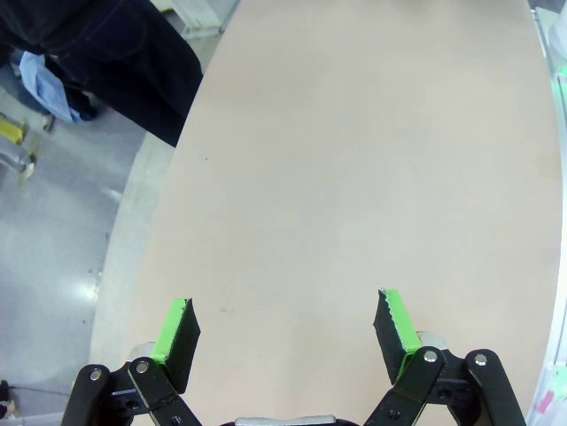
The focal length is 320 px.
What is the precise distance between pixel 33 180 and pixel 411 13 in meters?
2.984

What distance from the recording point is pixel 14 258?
6.784 feet

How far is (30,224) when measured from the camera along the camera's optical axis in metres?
2.077

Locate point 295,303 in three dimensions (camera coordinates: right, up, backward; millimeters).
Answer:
(15, -109, -400)

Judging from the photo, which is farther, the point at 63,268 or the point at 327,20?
the point at 63,268

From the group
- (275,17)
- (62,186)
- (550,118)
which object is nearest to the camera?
(550,118)

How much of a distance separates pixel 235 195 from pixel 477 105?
0.381m

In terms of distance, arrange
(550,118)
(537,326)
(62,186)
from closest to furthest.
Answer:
(537,326) < (550,118) < (62,186)

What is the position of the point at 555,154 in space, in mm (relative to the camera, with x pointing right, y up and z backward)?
(379, 88, -327)

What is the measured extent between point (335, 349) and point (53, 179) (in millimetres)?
2583

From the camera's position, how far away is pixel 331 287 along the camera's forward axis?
39.0 centimetres

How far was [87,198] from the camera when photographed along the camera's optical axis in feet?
6.124

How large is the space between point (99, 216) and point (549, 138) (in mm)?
2105

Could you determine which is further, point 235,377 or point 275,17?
point 275,17

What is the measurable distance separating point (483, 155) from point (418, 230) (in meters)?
0.139

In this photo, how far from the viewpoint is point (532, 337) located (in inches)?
11.41

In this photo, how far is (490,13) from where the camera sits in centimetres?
40.5

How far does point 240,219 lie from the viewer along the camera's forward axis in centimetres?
45.5

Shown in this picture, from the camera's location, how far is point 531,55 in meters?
0.366

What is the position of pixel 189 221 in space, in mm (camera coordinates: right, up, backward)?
(-146, -6, -483)

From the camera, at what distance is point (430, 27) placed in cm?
43.5

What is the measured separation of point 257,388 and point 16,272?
2.765 metres

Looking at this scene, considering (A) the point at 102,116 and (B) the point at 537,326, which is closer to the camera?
(B) the point at 537,326
